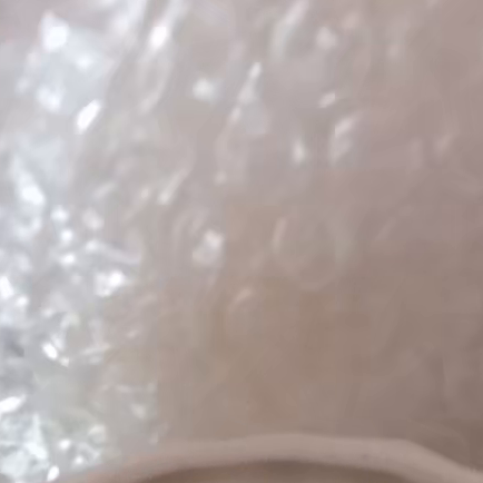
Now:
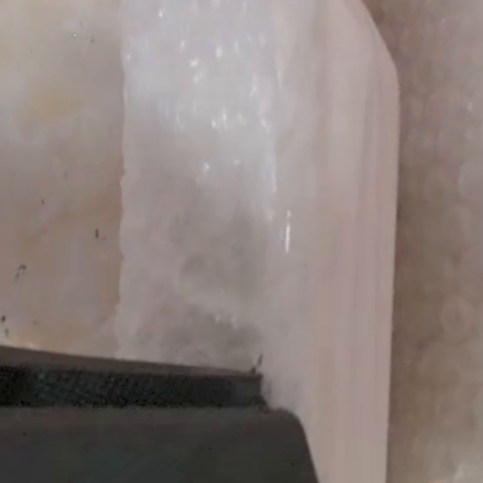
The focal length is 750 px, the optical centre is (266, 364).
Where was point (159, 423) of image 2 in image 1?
moved
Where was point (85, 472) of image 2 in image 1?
moved
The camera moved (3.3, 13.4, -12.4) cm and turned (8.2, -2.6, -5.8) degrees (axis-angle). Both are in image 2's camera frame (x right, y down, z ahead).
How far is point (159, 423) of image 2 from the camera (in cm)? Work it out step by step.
In image 1: it moved, so can't triangulate
Estimated depth ≈ 10.9 cm
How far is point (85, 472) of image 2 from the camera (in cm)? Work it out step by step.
In image 1: it moved, so can't triangulate
Estimated depth ≈ 10.3 cm
